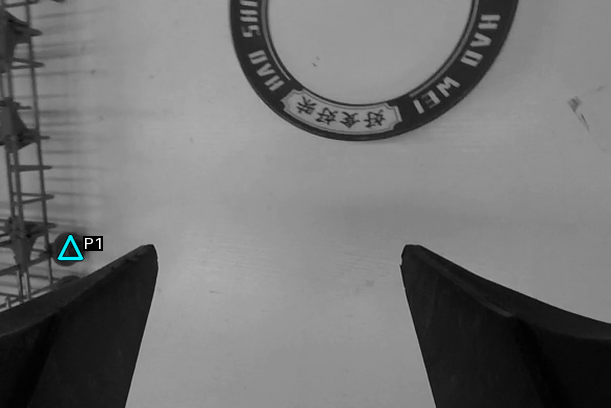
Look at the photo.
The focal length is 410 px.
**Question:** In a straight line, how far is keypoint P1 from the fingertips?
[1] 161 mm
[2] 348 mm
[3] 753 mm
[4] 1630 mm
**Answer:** 2

